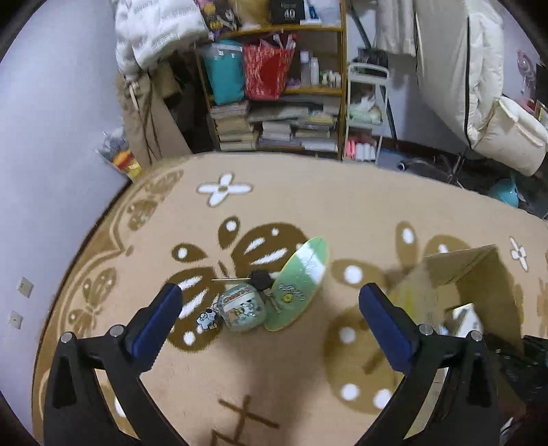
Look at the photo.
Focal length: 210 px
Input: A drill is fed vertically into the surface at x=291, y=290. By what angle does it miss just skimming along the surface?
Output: 81 degrees
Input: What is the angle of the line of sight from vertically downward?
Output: 39 degrees
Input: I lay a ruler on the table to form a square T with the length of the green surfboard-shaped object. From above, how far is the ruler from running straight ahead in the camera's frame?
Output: 58 degrees
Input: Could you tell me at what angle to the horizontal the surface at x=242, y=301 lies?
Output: 3 degrees
